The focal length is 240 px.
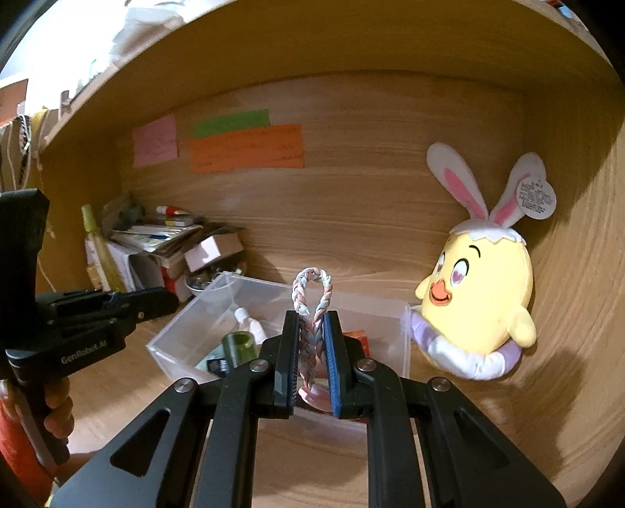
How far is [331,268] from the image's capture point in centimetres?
38.7

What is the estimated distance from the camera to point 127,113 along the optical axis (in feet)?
0.93

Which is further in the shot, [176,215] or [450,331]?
[176,215]

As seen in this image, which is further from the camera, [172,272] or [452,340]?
[172,272]

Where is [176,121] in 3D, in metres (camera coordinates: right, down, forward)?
(-0.236, -0.245, 0.334)

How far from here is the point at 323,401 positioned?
108 millimetres

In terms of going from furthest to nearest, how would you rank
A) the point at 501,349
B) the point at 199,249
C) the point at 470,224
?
1. the point at 199,249
2. the point at 470,224
3. the point at 501,349

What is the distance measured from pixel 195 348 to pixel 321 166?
29.8 cm

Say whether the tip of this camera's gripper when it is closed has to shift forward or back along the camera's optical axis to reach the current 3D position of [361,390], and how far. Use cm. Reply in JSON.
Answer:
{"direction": "back", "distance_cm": 6.2}

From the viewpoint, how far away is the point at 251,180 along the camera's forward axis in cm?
35.5

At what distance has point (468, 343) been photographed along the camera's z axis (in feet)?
0.61

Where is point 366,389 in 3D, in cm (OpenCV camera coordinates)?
(1.8, 4.2, 6.8)

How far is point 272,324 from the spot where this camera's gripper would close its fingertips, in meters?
0.23

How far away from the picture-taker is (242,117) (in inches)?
12.11

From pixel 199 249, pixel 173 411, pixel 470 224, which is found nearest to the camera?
pixel 173 411

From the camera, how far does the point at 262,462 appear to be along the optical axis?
170 millimetres

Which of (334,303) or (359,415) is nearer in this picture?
(359,415)

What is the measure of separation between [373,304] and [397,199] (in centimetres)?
14.6

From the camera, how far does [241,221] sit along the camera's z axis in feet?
1.29

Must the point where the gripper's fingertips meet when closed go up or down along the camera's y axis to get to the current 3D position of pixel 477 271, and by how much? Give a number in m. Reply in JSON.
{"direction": "up", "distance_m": 0.024}

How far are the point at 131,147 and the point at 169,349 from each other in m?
0.45

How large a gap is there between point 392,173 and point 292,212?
6.21 inches

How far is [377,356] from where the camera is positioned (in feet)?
0.94

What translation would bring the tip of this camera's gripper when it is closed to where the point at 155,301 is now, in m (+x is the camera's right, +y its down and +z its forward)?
(-0.117, -0.004, 0.025)

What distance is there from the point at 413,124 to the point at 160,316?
0.34 m

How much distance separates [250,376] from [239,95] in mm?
367

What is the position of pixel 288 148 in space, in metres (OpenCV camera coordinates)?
(-0.028, -0.155, 0.316)
